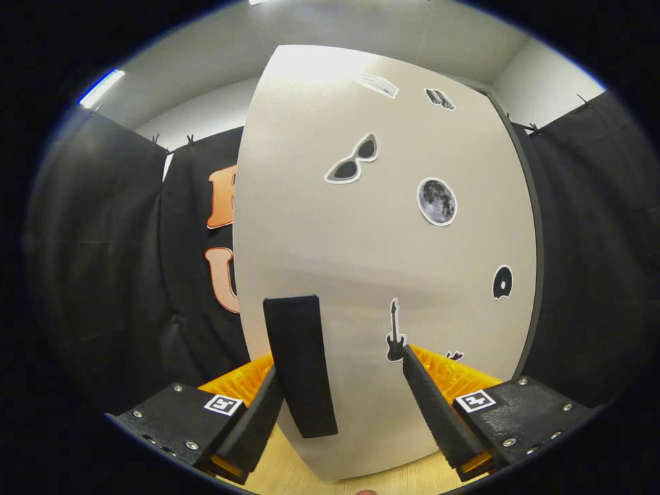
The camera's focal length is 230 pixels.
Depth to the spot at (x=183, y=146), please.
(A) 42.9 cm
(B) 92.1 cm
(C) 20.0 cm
B
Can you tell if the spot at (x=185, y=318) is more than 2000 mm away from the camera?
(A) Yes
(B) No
B
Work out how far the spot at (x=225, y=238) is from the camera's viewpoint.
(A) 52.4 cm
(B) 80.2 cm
B
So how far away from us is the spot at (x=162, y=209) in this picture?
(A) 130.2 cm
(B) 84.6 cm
B
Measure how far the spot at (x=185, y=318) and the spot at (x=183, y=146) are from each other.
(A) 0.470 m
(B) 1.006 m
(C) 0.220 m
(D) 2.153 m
B
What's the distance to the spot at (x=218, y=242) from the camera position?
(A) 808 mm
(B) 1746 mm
A
